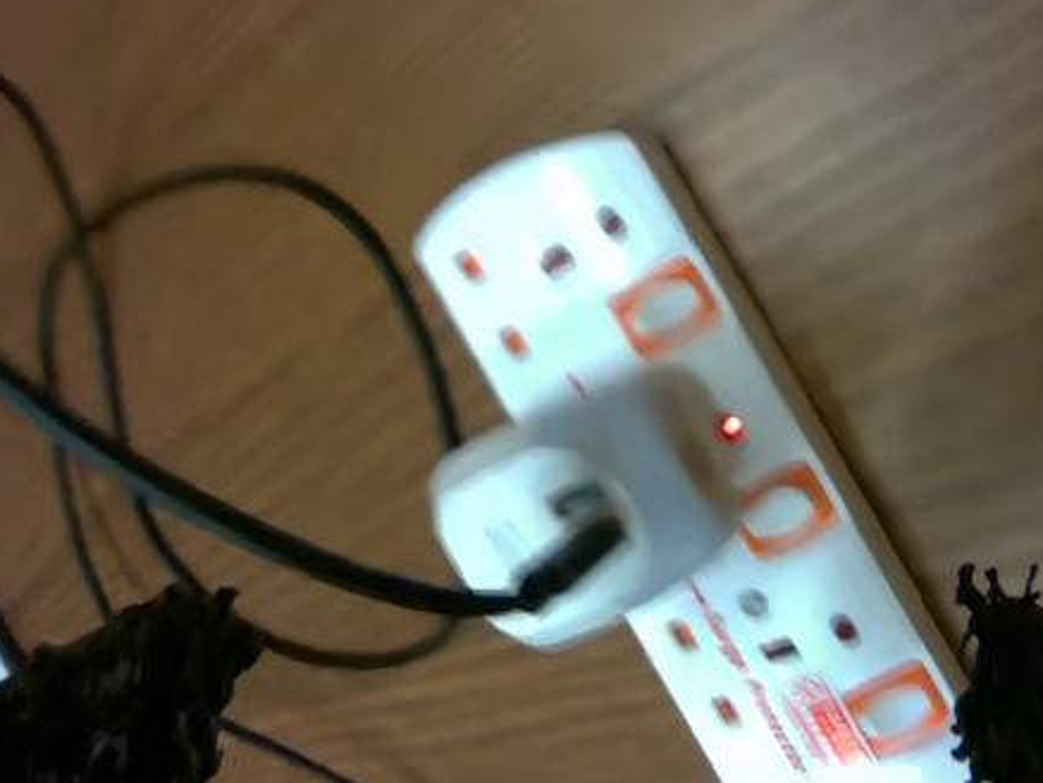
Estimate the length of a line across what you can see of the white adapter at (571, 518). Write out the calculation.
Real size ≈ 6.7 cm
Edges: (458, 572), (728, 444)
Size in pixels = √((728 − 458)² + (572 − 444)²) = 299 px
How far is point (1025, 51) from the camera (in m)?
0.160
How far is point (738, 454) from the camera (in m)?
0.179
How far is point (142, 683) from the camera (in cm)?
7.6
